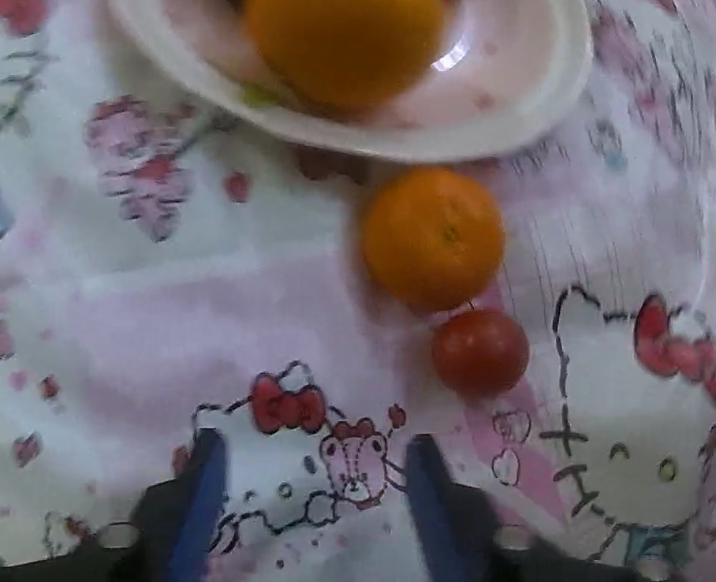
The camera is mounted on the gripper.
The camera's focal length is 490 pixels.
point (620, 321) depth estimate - 17.5 centimetres
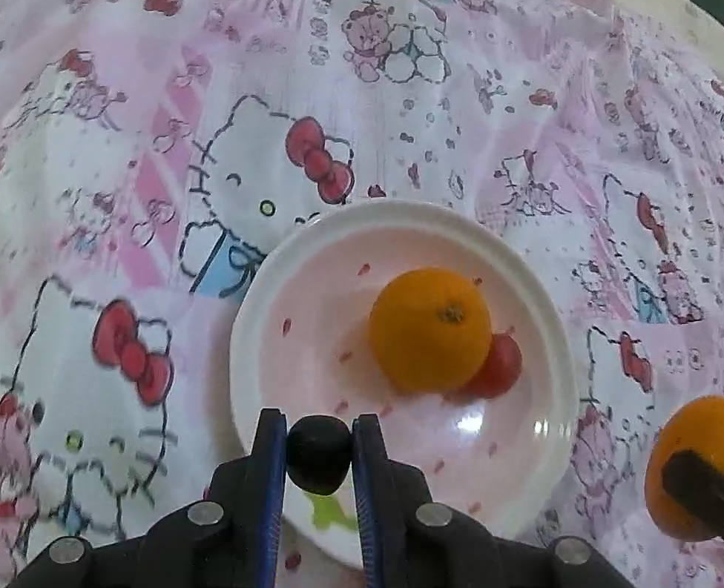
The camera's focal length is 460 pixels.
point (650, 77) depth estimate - 47.3 centimetres
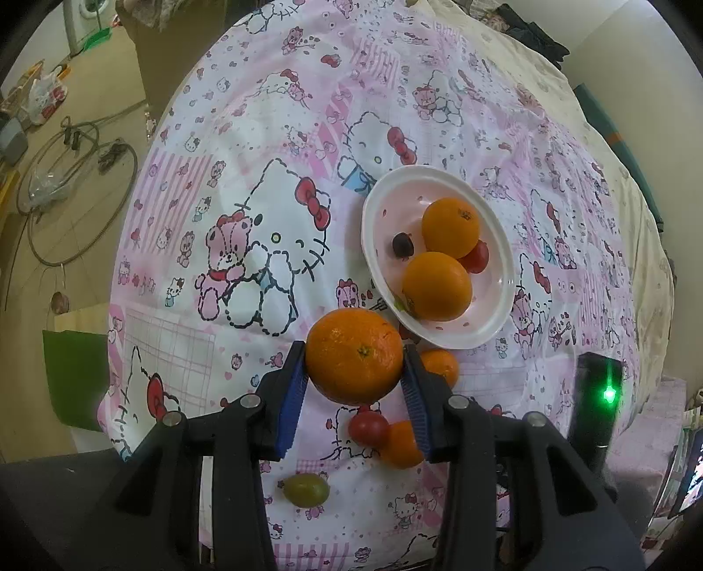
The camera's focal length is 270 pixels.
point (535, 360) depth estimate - 29.7 centimetres
